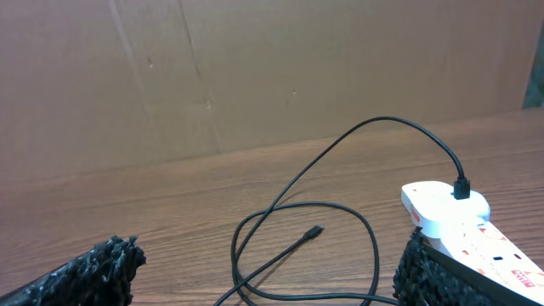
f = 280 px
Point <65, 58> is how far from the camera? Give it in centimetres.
It's 59.1 centimetres away.
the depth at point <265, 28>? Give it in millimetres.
543 millimetres, roughly.
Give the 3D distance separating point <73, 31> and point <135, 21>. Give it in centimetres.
13.9 centimetres or so.
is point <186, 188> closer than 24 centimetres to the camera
No.
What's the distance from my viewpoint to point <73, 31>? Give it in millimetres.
Close to 568 millimetres.
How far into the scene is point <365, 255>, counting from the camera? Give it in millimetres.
That's 313 millimetres.
